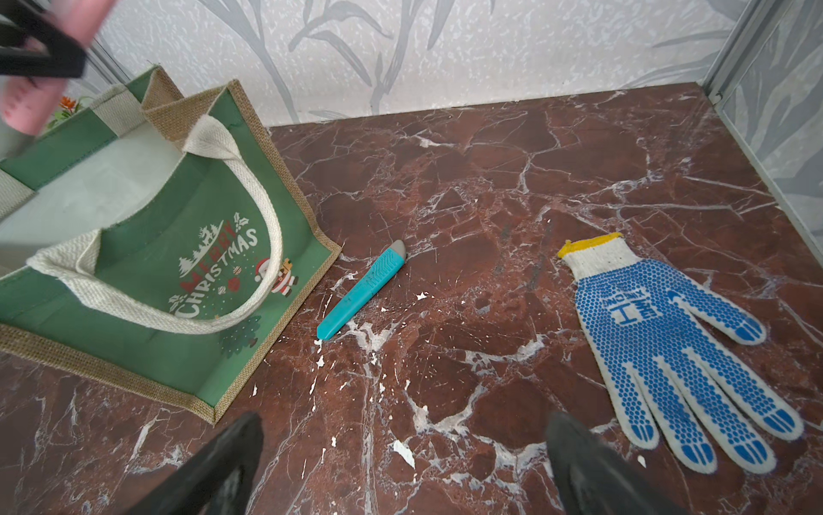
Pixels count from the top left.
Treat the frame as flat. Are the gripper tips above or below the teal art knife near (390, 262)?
below
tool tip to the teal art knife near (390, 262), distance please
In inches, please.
11.6
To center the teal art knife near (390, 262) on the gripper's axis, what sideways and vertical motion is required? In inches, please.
left by 0.7 and down by 3.5
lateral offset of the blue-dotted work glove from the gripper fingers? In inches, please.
right by 9.8
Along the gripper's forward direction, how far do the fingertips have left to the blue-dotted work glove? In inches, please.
5.2
